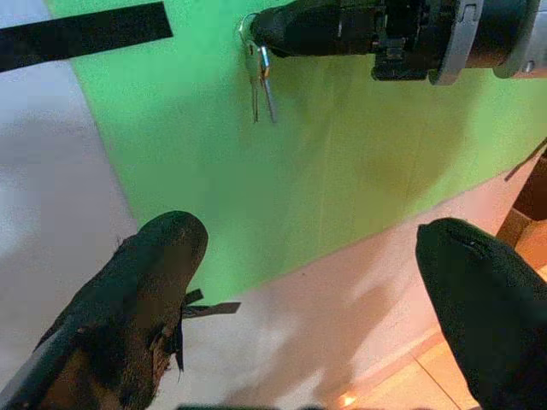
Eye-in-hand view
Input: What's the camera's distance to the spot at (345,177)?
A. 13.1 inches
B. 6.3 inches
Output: A. 13.1 inches
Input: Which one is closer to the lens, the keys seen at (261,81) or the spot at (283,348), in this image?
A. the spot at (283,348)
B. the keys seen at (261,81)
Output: B. the keys seen at (261,81)
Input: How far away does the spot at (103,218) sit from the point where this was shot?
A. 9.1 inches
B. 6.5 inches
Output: A. 9.1 inches
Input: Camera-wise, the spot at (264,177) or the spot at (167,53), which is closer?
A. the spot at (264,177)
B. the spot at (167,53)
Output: B. the spot at (167,53)
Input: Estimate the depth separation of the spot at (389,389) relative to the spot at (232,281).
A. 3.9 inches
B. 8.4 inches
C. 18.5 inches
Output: C. 18.5 inches
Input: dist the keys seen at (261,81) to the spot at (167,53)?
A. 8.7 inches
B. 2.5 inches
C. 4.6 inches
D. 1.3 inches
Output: B. 2.5 inches
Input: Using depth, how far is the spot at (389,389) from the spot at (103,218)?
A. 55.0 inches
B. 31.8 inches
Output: B. 31.8 inches
